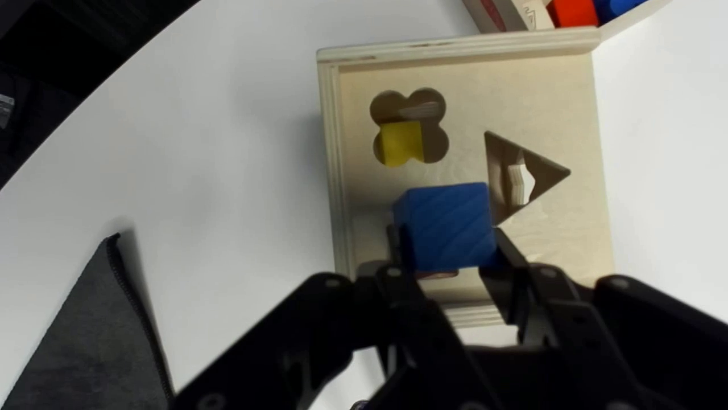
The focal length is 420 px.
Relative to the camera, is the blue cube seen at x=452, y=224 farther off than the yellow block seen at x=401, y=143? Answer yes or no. No.
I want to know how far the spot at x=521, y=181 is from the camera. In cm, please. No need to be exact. 21
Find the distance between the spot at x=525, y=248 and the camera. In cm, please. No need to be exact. 21
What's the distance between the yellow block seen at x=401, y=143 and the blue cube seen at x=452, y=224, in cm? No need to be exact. 7
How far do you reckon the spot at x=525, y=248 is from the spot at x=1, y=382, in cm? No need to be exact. 40
